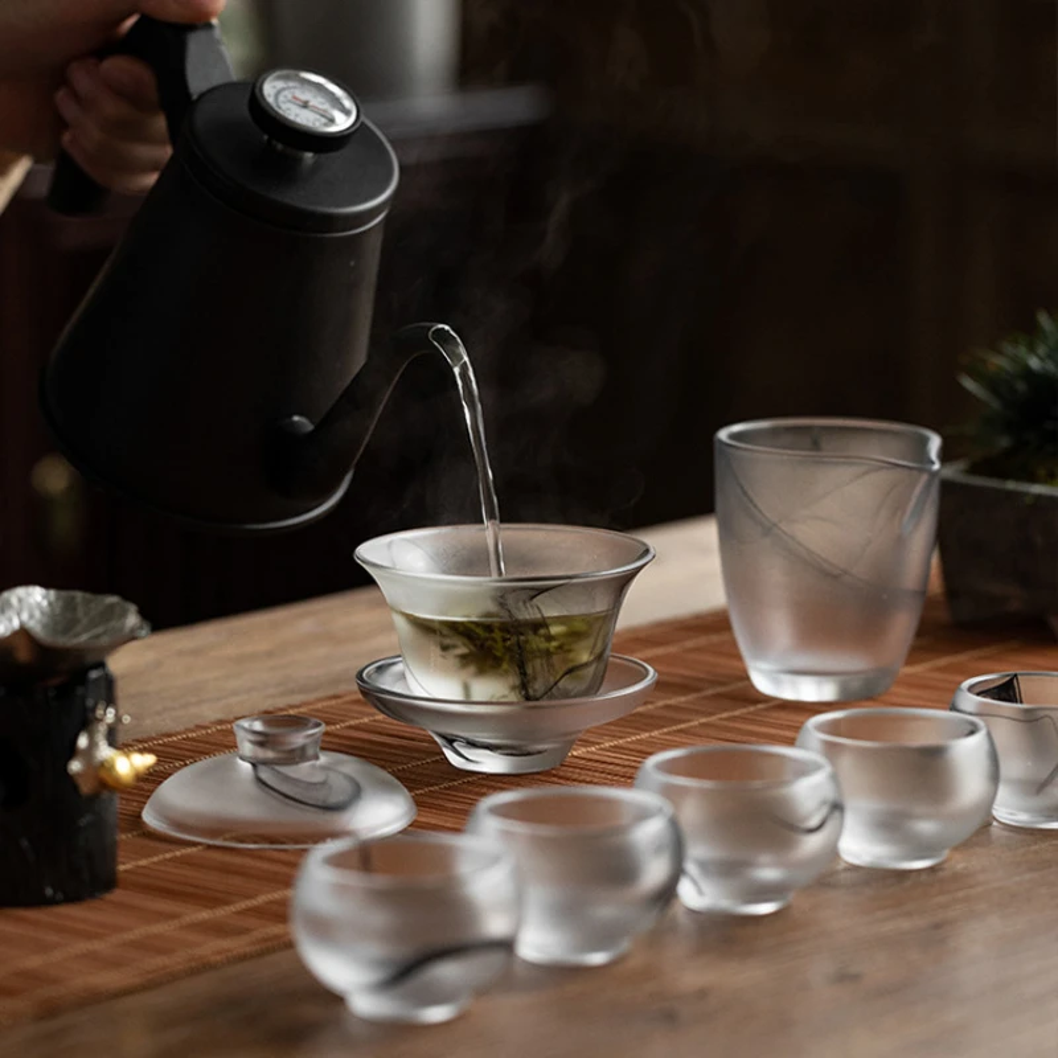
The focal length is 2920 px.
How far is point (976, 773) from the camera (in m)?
0.901
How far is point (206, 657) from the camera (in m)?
1.175
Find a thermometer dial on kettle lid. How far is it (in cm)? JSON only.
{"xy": [304, 111], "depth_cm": 105.3}
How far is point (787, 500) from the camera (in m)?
1.099
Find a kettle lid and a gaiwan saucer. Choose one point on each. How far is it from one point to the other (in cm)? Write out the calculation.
Kettle lid: pixel (290, 152), depth ≈ 105.1 cm
Gaiwan saucer: pixel (509, 718), depth ≈ 97.0 cm
Gap across the image ≈ 21.4 cm
Depth gap = 105.1 - 97.0 = 8.1 cm
Distance = √(gap across the image² + depth gap²) = √(21.4² + 8.1²) = 22.9 cm
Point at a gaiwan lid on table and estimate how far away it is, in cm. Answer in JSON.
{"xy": [278, 792], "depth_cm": 93.0}
